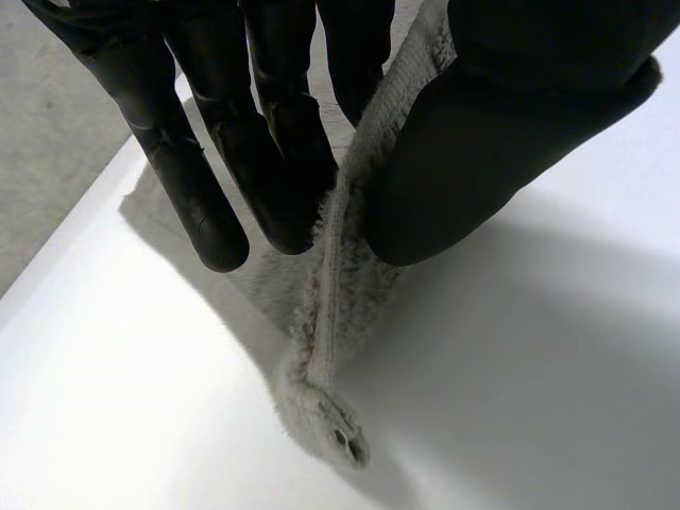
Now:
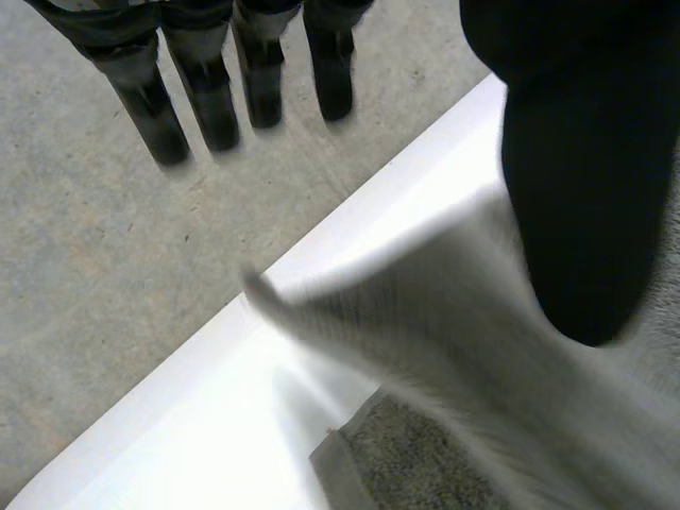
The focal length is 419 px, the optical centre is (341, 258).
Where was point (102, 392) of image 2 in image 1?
[15, 253]
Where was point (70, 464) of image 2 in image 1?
[8, 306]
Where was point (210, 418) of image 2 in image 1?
[108, 230]
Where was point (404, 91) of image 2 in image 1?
out of view
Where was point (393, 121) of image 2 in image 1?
out of view
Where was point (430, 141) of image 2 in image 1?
out of view
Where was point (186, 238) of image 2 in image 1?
[49, 106]
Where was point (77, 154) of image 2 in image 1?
out of view
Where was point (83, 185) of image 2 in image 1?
out of view
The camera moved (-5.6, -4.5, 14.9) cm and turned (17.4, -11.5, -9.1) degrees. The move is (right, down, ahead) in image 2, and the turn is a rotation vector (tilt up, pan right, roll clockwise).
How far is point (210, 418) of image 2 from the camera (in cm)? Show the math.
In image 1: (108, 230)
Lens distortion: small
Corrected for the turn = (108, 230) rotated by (-17.4, 11.5, 9.1) degrees = (203, 328)
Parallax in y = 328 - 418 = -90 px
Pixels from centre = 328 - 258 = 70 px
Depth = (focal length * move down - pixels from centre * move ahead) / parallax = (419 * (-4.5) - 70 * 14.9) / (-90) = (-1885.5 - 1043) / (-90) = -2928.5 / (-90) = 32.5 cm
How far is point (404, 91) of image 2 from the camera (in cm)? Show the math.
In image 1: out of view, so can't triangulate
Estimated depth: about 64.0 cm
